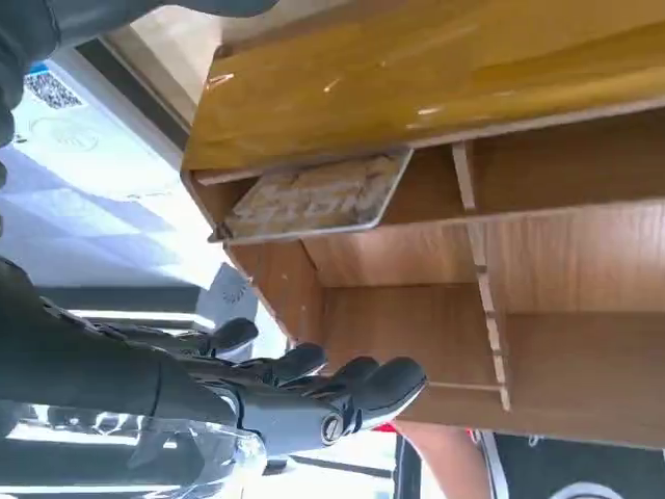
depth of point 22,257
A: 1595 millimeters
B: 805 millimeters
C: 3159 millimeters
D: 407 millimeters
C
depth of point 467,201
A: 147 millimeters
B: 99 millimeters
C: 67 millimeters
A
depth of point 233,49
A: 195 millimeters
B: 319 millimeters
A
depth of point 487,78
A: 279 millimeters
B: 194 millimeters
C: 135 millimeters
C
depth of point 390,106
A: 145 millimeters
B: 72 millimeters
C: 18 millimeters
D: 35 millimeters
A
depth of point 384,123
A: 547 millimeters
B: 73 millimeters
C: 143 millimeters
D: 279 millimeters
C
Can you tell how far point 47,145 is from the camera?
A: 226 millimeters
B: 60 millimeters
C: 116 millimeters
A
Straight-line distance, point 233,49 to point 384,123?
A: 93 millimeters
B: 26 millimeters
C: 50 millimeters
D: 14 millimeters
A
